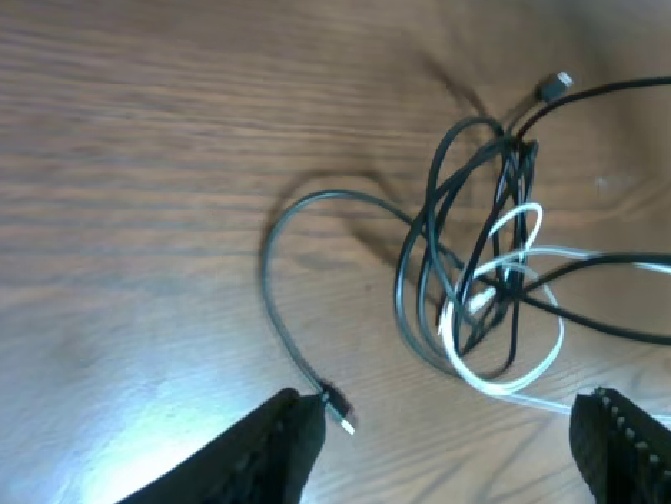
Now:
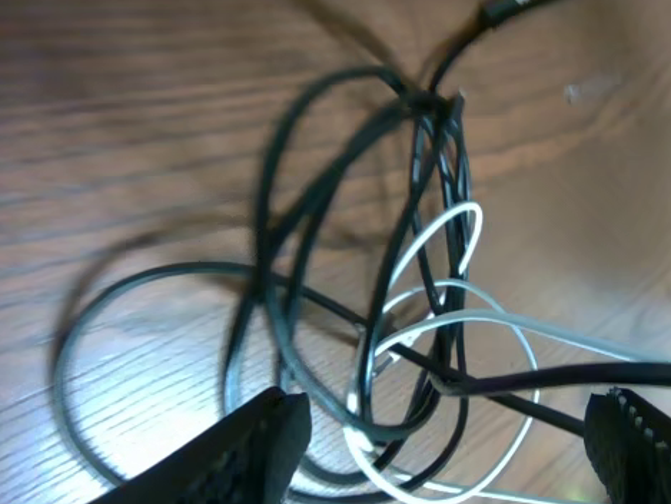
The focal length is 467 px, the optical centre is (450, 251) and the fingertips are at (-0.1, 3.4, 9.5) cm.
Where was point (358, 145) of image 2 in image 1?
[476, 161]
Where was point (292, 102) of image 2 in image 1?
[450, 130]
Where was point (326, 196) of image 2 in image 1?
[460, 183]
